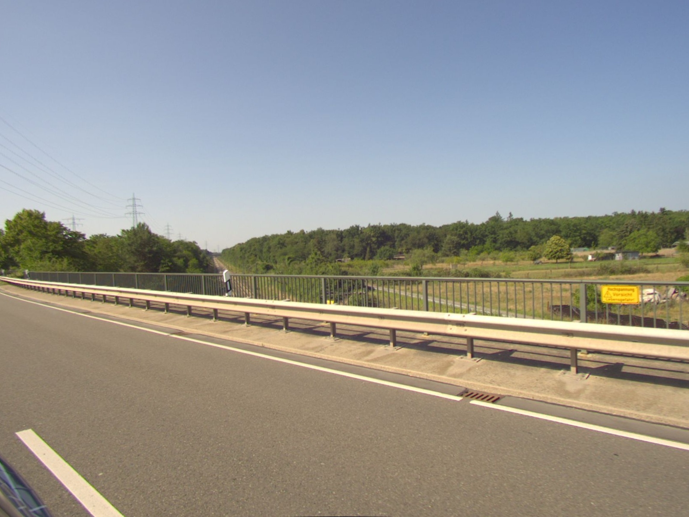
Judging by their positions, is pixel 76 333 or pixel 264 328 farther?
pixel 76 333

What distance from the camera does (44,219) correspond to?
204 feet

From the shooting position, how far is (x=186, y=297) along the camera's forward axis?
13.2 metres

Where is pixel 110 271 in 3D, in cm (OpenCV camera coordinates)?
(-3715, 198, 6810)

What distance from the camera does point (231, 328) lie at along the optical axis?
10424 millimetres

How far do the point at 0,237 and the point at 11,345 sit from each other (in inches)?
2576

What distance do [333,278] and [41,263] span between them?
42.5 metres

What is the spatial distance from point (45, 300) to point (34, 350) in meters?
16.6

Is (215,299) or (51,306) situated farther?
(51,306)

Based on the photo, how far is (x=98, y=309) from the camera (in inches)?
646

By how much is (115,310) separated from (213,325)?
6545 mm

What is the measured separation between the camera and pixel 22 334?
11.1 meters

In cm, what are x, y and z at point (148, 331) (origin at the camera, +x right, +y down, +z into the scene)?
(-500, 180, 1094)

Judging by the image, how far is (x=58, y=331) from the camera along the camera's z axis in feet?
37.4

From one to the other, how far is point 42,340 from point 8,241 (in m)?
62.9

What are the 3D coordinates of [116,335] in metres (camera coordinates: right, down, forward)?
(-5.69, 1.87, 10.70)

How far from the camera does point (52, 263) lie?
5106cm

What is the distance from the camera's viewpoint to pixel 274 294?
33.7ft

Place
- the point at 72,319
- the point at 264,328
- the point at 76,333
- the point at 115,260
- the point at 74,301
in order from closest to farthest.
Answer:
the point at 264,328 < the point at 76,333 < the point at 72,319 < the point at 74,301 < the point at 115,260

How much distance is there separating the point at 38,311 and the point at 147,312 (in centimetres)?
661

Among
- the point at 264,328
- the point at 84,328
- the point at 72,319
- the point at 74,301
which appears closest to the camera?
the point at 264,328

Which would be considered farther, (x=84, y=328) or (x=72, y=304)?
(x=72, y=304)

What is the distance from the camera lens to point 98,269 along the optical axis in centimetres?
6897
